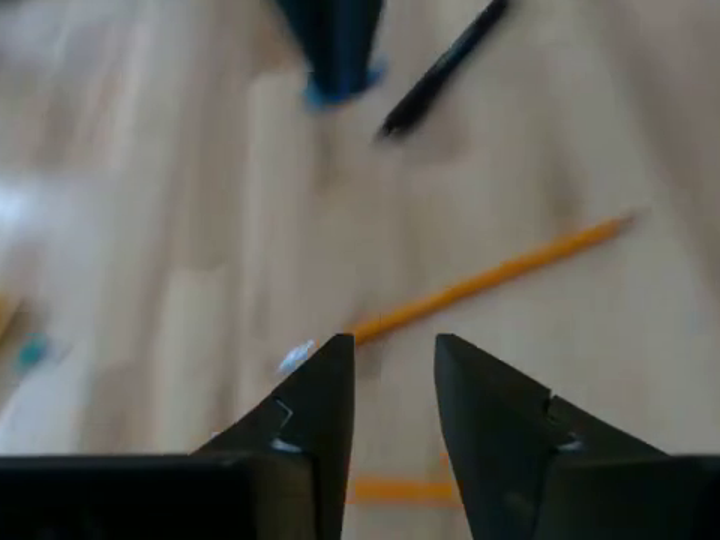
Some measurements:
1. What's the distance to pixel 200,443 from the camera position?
Pixel 200,443 sits about 23.0 centimetres away.
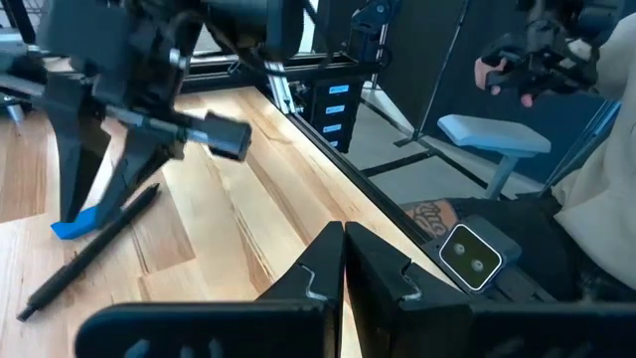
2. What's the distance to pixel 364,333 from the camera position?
Pixel 364,333 sits about 8.3 centimetres away.
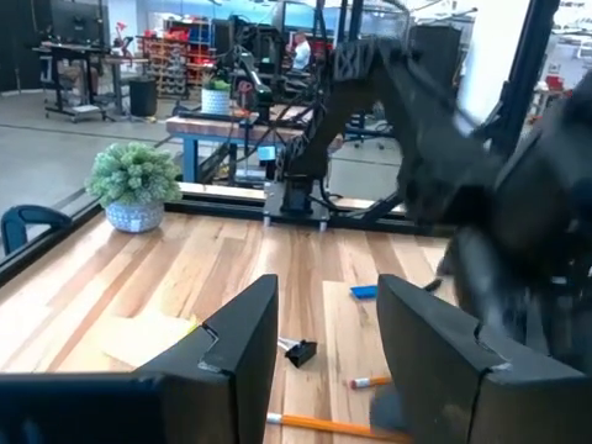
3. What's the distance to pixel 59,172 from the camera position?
Pixel 59,172 sits about 333.9 centimetres away.
